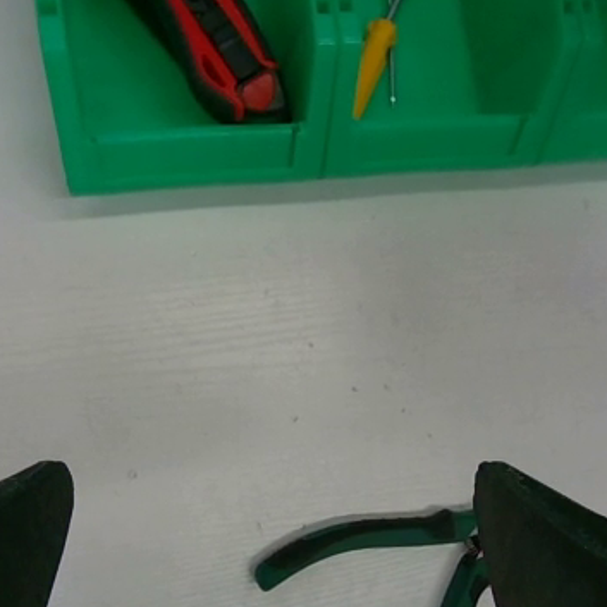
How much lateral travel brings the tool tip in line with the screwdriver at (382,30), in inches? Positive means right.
2.0
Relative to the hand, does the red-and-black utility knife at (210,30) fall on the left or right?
left
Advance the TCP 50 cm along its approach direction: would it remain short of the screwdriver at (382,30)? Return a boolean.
False
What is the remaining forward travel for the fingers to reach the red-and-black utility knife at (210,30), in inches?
8.8
